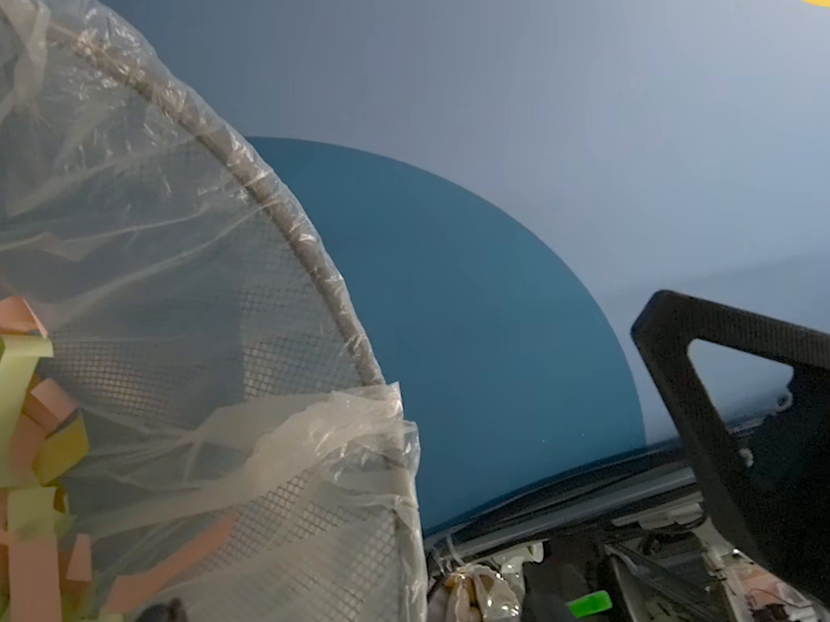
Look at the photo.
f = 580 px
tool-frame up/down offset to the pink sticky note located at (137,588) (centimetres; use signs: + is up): -16.0
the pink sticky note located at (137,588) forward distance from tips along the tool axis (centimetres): 11.7
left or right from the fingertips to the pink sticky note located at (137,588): left
